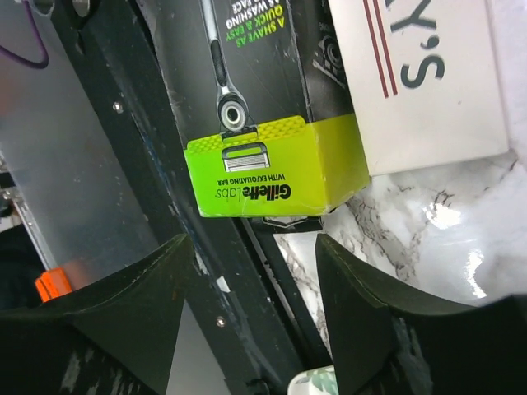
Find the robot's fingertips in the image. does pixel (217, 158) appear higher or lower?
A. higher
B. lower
A.
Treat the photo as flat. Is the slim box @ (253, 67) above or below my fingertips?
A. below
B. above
B.
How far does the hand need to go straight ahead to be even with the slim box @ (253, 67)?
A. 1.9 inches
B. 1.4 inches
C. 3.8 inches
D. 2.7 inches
D.
